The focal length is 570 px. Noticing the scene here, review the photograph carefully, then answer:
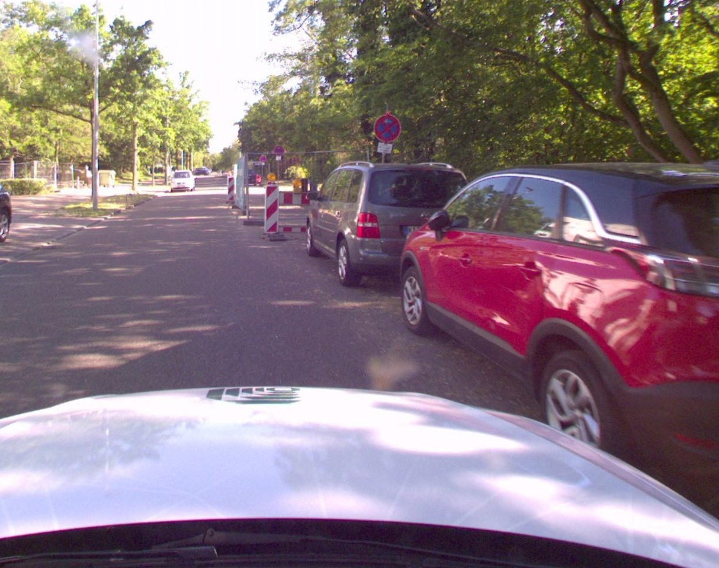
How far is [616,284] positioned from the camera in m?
2.95

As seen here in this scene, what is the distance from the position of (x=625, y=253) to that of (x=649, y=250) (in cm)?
18

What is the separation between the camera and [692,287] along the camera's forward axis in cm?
277

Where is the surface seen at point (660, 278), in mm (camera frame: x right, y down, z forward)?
(1268, -55, 2853)

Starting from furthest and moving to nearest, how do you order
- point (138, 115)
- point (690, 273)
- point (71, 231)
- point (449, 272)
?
1. point (138, 115)
2. point (71, 231)
3. point (449, 272)
4. point (690, 273)

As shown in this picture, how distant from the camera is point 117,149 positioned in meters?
66.9

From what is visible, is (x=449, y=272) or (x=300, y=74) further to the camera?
(x=300, y=74)

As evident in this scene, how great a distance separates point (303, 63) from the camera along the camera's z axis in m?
25.5

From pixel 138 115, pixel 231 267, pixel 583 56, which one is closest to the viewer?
pixel 231 267

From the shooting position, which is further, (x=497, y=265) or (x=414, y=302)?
(x=414, y=302)

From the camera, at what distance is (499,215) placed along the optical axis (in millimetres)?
4101

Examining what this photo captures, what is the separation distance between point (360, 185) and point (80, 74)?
18469 mm

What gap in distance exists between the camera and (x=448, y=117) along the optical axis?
39.8ft

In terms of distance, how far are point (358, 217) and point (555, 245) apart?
3.99m

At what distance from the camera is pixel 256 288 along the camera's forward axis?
7405 millimetres

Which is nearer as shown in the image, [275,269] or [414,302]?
[414,302]

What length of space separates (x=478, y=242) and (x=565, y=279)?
3.37 feet

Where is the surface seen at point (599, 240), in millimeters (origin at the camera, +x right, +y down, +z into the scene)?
(1136, -237, 3105)

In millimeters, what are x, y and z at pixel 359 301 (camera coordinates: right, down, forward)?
(-52, 186, 6972)

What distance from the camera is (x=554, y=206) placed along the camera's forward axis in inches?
140

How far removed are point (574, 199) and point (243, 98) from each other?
86.5 feet

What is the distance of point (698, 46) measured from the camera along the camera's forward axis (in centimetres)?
1232

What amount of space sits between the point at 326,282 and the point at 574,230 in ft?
16.2
